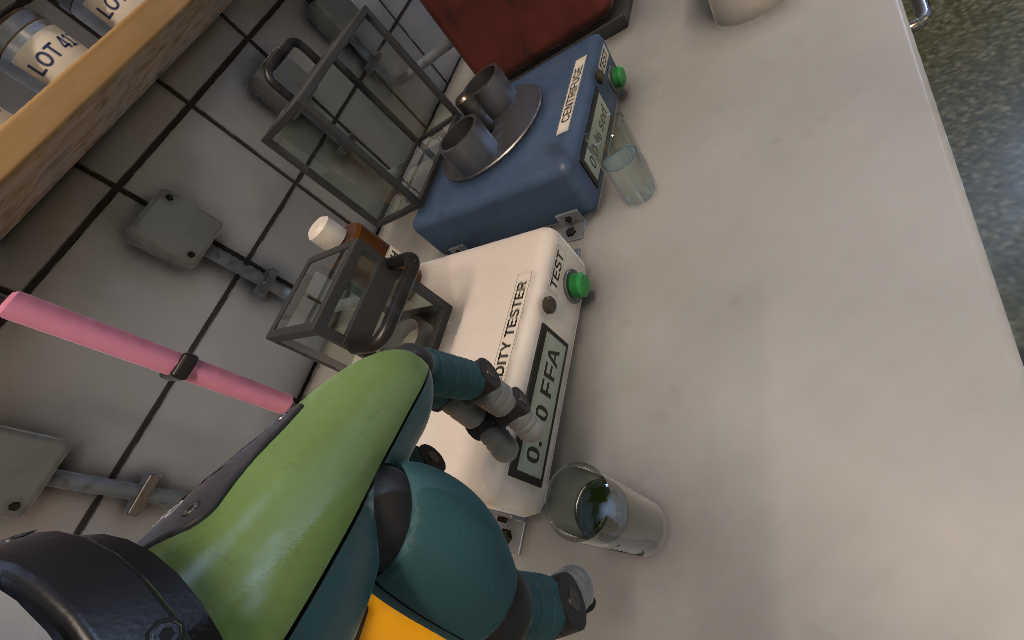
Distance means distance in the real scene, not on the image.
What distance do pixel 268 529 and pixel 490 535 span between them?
0.050 m

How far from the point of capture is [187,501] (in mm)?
79

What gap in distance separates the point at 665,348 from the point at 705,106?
257mm

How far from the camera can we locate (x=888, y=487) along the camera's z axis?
19.5 cm

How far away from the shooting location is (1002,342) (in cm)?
19.6

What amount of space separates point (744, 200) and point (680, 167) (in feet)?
0.258

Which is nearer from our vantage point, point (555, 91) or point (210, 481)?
point (210, 481)

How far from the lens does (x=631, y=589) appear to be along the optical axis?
23.8 cm

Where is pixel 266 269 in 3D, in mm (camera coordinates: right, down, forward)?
(-355, -73, 596)

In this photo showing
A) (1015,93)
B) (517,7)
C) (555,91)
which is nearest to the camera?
(555,91)

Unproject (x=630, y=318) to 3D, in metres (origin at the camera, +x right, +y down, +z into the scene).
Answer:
(0.095, -0.001, 0.329)

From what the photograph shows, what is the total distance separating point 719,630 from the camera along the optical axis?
0.677 ft

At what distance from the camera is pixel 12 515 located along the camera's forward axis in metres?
0.369

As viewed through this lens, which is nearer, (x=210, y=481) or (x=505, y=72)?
(x=210, y=481)

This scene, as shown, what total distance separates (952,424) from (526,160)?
0.356 meters

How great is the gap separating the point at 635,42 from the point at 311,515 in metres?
0.635

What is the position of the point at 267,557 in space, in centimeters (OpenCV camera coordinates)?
(-3.9, 3.8, 6.5)

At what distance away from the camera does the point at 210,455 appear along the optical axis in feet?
1.711

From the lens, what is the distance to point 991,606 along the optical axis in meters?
0.162

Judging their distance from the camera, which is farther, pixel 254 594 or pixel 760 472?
pixel 760 472

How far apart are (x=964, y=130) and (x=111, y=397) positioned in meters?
1.846

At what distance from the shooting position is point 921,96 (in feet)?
0.907

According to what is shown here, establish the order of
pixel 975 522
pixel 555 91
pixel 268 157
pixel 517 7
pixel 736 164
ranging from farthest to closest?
pixel 268 157 → pixel 517 7 → pixel 555 91 → pixel 736 164 → pixel 975 522
